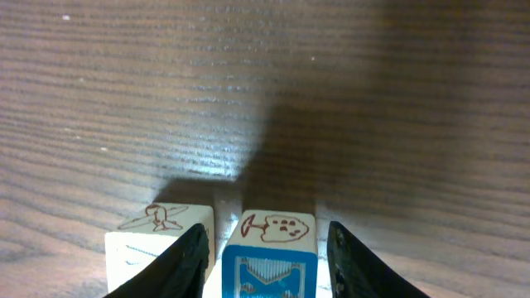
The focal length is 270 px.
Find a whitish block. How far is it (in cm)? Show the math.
Location: (269, 253)
Edge pixels: (223, 254), (316, 254)
Size in pixels = 316 − 223 = 93 px
True size ≈ 2.9 cm
Distance = focal length × true size / size in pixels = 270 × 2.9 / 93 = 8.4 cm
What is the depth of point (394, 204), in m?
0.11
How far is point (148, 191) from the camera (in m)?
0.12
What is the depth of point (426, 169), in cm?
10.2
